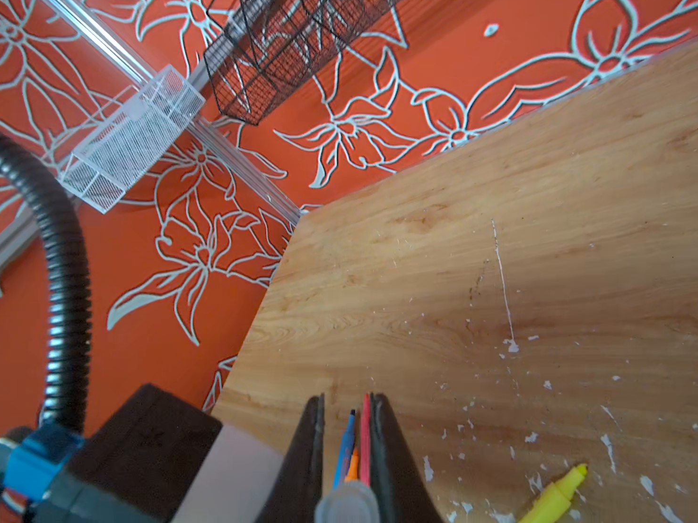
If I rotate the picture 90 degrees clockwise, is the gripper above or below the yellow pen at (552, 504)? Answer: above
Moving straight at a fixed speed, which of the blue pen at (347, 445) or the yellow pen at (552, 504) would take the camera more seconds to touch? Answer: the blue pen
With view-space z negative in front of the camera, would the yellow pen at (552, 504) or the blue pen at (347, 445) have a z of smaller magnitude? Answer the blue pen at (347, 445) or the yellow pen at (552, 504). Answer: the yellow pen
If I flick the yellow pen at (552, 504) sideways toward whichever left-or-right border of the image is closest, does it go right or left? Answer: right
